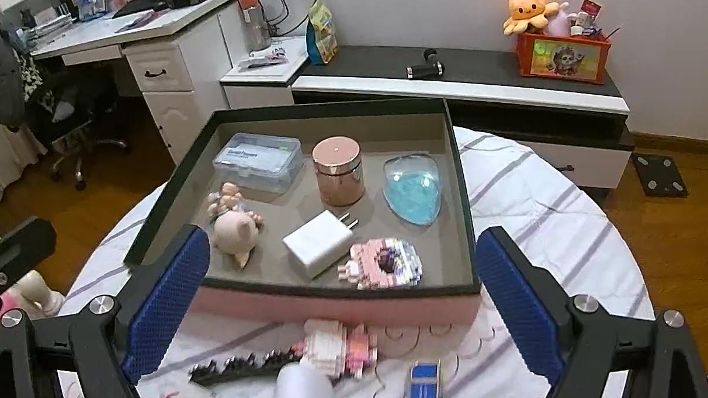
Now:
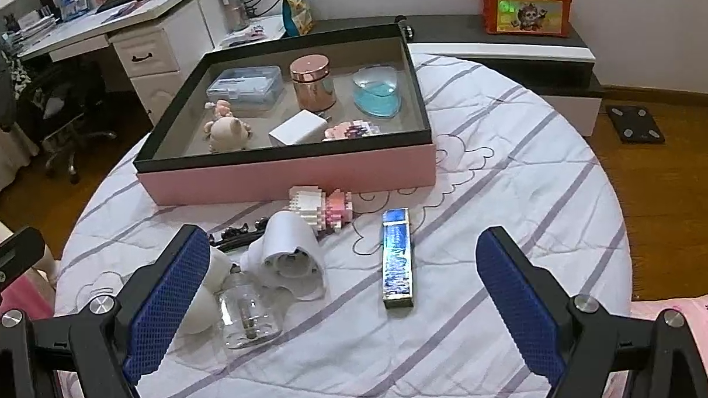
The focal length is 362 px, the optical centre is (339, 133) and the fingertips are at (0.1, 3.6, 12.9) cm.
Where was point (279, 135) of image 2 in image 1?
[296, 245]
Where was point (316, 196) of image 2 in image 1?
[336, 339]
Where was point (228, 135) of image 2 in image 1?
[234, 238]
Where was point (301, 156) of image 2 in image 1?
[321, 296]
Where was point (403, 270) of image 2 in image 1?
out of view
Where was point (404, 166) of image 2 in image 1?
[440, 313]
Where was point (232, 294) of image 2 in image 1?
out of view
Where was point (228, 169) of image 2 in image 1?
[233, 295]
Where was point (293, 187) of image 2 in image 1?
[309, 320]
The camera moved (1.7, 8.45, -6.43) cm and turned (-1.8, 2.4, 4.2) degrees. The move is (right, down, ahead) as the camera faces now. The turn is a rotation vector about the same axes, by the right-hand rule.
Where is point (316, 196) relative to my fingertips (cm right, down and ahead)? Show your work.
Same point in image 1: (336, 339)
Lens distortion: too large to triangulate
Depth by eye ≈ 28.6 cm
Right of the camera = (x − centre x) × depth / focal length = (316 − 339) × 28.6 / 362 = -1.8 cm
Down from the camera = (y − centre y) × depth / focal length = (196 − 133) × 28.6 / 362 = 5.0 cm
Offset = (right, down, depth) − fingertips = (-1.8, 5.0, 28.6) − (0.1, 3.6, 12.9) = (-1.9, 1.4, 15.7) cm
Between the fingers? no
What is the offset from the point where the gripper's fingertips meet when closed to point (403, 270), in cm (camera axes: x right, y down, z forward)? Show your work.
Same point in image 1: out of view, so can't triangulate
Depth by eye ≈ 23.0 cm
Right of the camera ≈ 4.3 cm
Down from the camera ≈ 9.3 cm
Offset = (right, down, depth) − fingertips = (4.3, 9.3, 23.0) − (0.1, 3.6, 12.9) = (4.2, 5.7, 10.1) cm
Between the fingers? no
